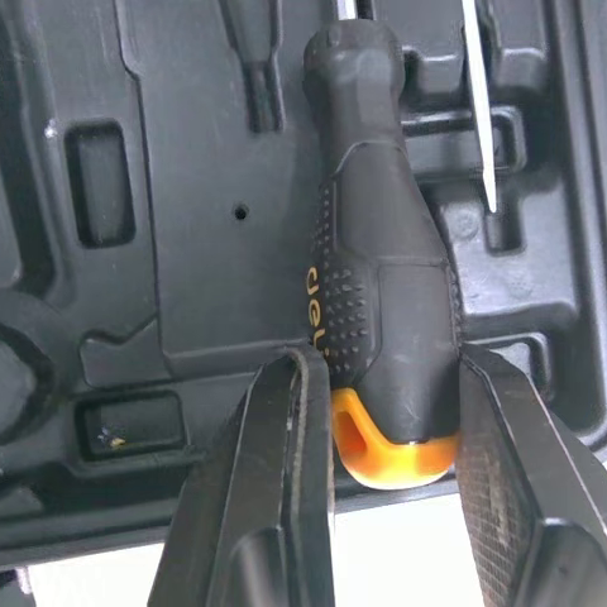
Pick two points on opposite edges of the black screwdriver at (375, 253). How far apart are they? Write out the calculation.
True span: about 2.4 cm
Opposite edges: (314, 260), (444, 246)
Span in pixels = sqrt((444 - 314)^2 + (260 - 246)^2) = 131 px
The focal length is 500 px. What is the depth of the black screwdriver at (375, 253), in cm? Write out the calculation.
Distance = focal length * true span / span in pixels = 500 * 2.4 / 131 = 9.2 cm
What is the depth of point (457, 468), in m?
0.090
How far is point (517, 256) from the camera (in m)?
0.119
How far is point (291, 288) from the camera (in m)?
0.115
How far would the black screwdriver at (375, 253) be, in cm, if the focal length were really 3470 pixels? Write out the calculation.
Distance = focal length * true span / span in pixels = 3470 * 2.4 / 131 = 63.6 cm
